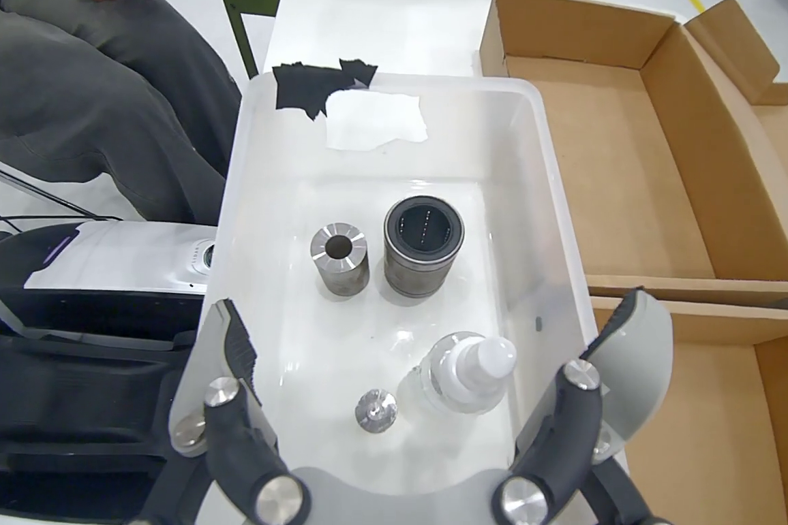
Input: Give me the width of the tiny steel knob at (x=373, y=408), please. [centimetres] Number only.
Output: 2.5
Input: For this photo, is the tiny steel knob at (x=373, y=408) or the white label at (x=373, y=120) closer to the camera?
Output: tiny steel knob
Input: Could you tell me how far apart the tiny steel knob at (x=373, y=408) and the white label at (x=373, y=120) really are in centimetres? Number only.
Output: 20.3
